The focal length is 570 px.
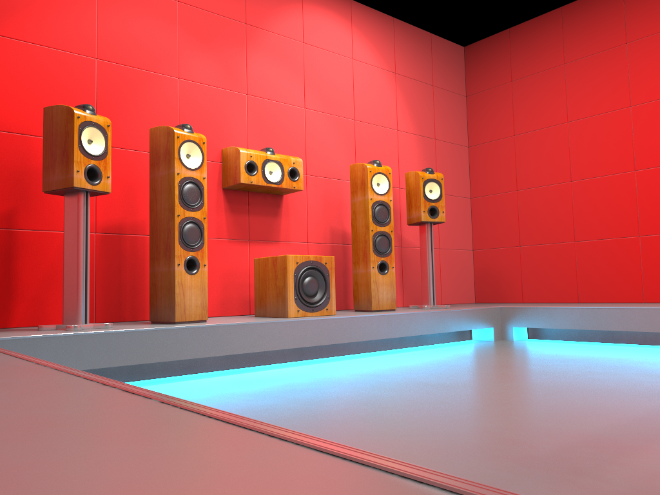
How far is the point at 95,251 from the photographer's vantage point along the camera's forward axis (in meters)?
3.18

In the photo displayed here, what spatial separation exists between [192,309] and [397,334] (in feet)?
4.29

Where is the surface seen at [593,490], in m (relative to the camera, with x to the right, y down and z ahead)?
(0.51, 0.47, 1.10)

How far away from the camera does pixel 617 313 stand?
364 centimetres

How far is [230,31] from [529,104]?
271 cm

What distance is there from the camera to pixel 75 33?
3191 millimetres

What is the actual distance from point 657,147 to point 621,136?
0.28 meters

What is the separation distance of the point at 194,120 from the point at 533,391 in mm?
2580

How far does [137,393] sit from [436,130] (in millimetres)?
4733

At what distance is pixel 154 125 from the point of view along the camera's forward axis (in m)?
3.45

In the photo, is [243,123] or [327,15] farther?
[327,15]

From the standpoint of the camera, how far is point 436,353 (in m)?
3.50

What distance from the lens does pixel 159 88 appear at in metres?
3.49

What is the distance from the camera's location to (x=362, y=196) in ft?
12.9

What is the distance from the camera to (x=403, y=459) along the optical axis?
1336 mm

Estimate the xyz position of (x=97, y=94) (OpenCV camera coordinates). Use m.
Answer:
(-1.32, -0.87, 3.24)

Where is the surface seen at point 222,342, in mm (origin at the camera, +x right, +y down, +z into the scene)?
(-521, 458, 2756)

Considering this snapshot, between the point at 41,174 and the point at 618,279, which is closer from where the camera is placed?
the point at 41,174

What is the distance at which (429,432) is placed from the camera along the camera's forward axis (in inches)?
62.0

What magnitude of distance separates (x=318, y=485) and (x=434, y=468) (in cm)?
92

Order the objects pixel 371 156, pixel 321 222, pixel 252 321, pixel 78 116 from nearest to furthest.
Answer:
pixel 78 116
pixel 252 321
pixel 321 222
pixel 371 156

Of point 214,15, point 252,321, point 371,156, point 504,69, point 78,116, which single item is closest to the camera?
point 78,116

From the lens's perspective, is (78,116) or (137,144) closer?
(78,116)
